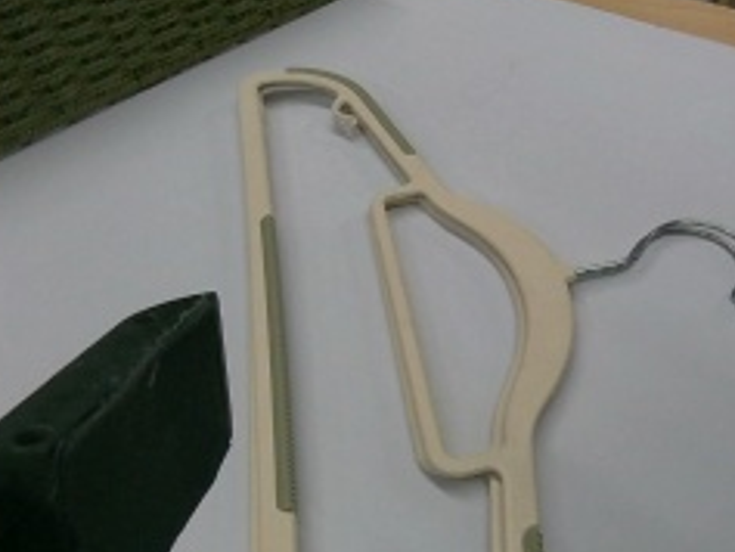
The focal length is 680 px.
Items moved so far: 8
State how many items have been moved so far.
8 items

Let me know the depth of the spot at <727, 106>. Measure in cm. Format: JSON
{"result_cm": 34.7}

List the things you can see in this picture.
Hanger, dark gripper finger, white surface, green woven material

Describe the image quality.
Slightly blurry, low resolution

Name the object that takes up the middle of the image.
It is a cream clothes hanger with green strips and a metal hook.

